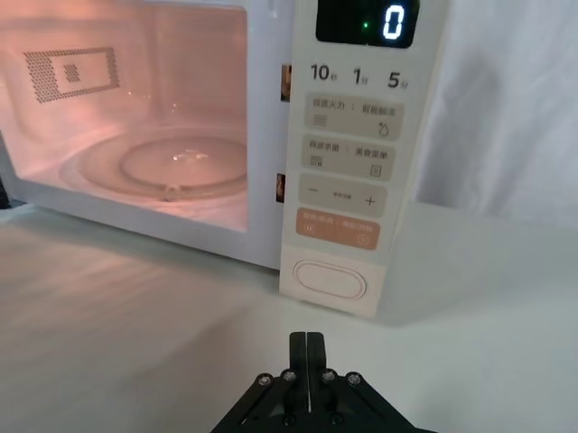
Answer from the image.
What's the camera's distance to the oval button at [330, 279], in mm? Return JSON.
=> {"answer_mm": 273}
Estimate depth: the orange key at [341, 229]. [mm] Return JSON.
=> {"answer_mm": 250}
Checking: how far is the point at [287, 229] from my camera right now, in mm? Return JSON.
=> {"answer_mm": 265}
